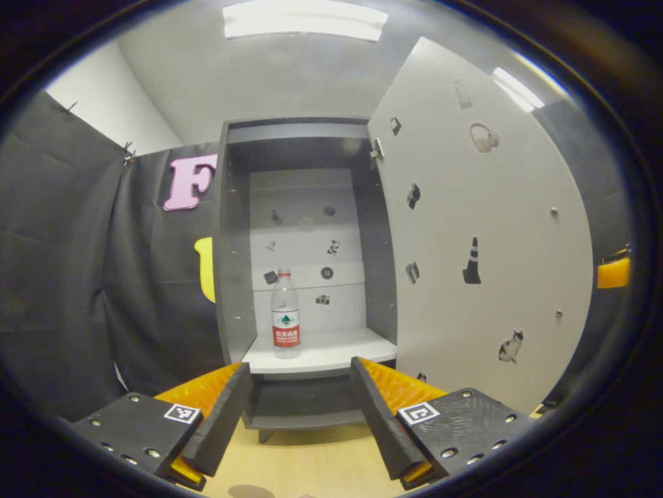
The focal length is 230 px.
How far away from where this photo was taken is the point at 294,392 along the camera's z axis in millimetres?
584

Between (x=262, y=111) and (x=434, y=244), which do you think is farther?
(x=262, y=111)

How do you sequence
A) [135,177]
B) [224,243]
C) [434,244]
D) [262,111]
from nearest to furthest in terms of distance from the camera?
[434,244] < [224,243] < [135,177] < [262,111]

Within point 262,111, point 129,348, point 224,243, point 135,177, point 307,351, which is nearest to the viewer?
point 224,243

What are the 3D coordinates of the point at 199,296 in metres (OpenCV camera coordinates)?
(-0.531, 0.221, 0.762)

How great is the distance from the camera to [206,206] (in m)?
0.876

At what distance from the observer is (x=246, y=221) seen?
65.9cm

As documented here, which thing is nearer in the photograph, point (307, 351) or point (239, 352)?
point (239, 352)

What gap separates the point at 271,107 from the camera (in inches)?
79.93

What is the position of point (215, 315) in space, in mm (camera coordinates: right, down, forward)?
(-455, 306, 758)

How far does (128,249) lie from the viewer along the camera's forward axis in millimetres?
708

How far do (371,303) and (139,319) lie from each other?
3.212ft

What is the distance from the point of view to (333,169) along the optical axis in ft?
2.612

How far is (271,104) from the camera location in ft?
6.496

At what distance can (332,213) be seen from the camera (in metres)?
0.763

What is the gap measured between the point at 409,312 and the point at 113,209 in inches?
54.27

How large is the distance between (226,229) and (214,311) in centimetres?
52.2

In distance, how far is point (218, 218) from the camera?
0.395 meters

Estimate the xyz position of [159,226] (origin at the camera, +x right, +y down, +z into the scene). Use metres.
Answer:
(-0.786, -0.123, 0.787)

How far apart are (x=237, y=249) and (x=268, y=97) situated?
2390 mm

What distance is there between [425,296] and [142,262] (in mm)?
1066

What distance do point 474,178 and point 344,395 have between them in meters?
0.715

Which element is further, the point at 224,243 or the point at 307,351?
the point at 307,351
